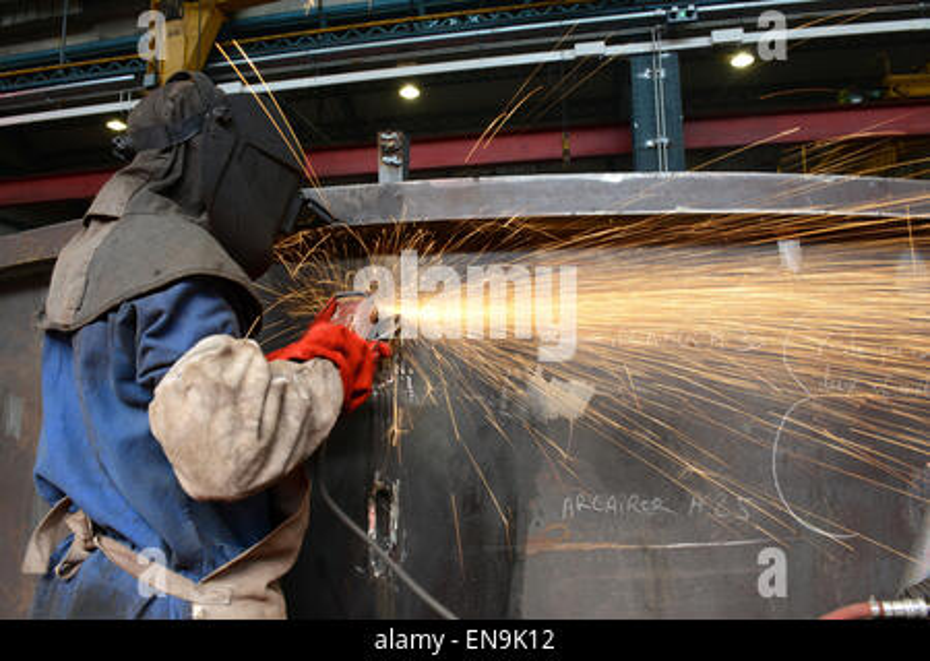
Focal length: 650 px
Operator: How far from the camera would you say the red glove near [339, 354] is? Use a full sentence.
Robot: The depth of the red glove near [339, 354] is 41.8 inches.
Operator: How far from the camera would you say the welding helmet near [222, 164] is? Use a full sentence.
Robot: The depth of the welding helmet near [222, 164] is 43.5 inches.
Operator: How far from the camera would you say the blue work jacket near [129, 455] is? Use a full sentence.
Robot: The depth of the blue work jacket near [129, 455] is 37.2 inches.
